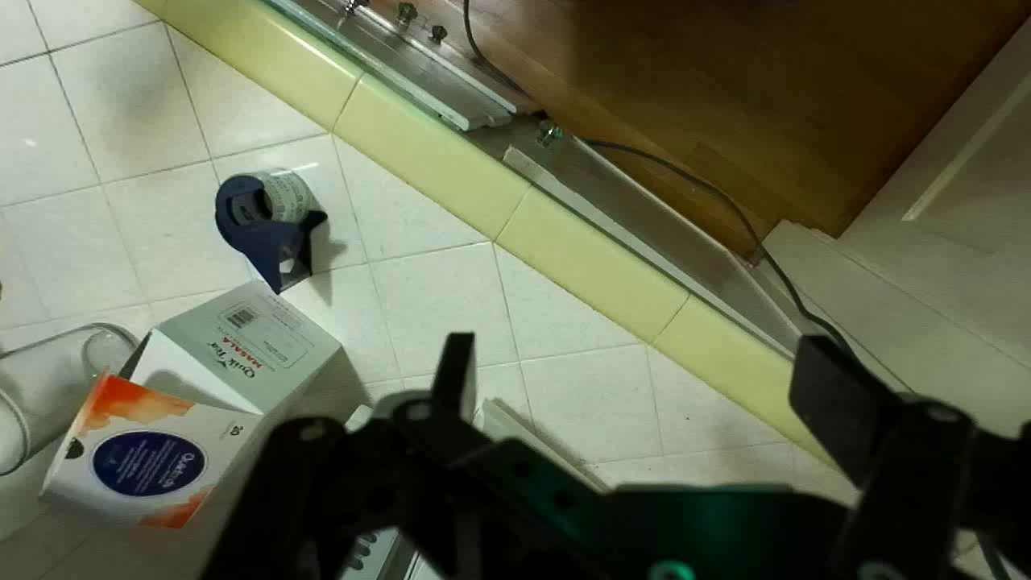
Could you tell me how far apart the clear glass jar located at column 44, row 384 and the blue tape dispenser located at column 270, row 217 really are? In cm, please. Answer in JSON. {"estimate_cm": 22.5}
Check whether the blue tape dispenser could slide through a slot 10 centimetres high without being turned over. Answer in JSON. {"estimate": true}
